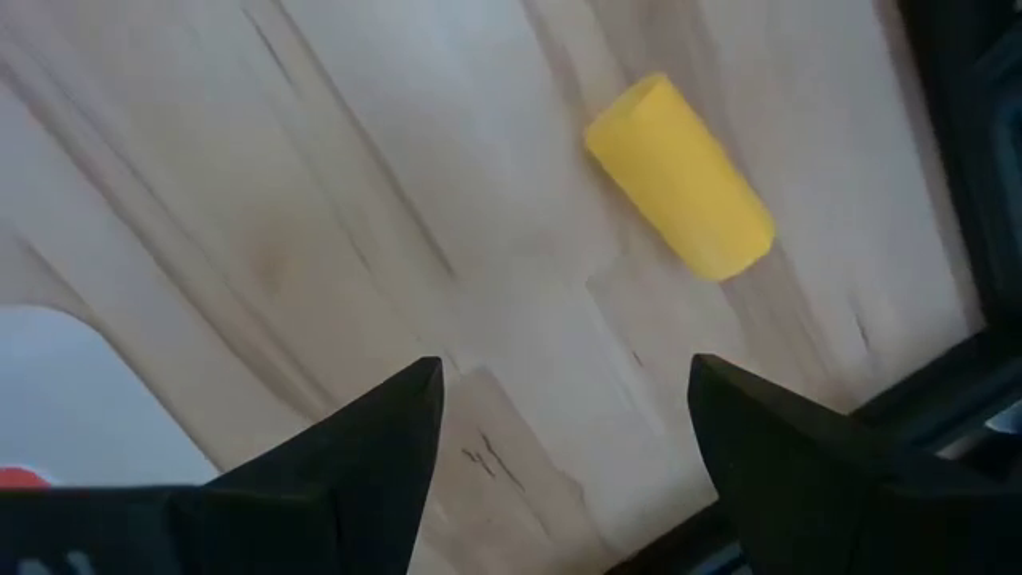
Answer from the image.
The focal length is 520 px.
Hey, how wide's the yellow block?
0.031 metres
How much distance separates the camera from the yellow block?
0.154 metres
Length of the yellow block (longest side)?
0.069 metres
